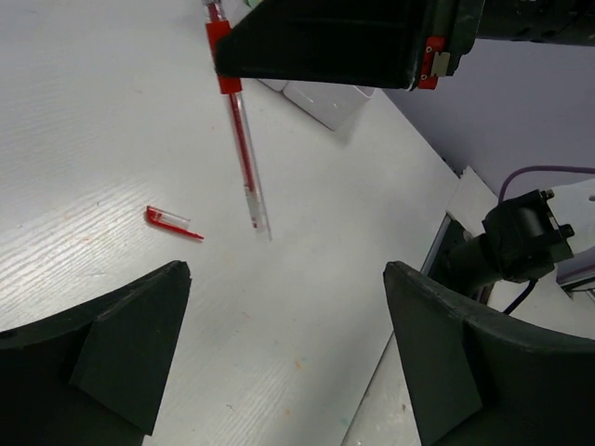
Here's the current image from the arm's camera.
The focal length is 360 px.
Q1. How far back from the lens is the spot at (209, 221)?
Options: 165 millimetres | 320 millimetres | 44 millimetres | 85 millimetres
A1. 320 millimetres

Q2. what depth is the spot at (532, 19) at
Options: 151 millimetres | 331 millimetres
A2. 151 millimetres

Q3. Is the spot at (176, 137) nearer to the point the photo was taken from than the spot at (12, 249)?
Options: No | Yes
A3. No

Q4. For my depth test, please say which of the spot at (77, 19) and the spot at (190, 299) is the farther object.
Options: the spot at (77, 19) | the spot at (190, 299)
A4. the spot at (77, 19)

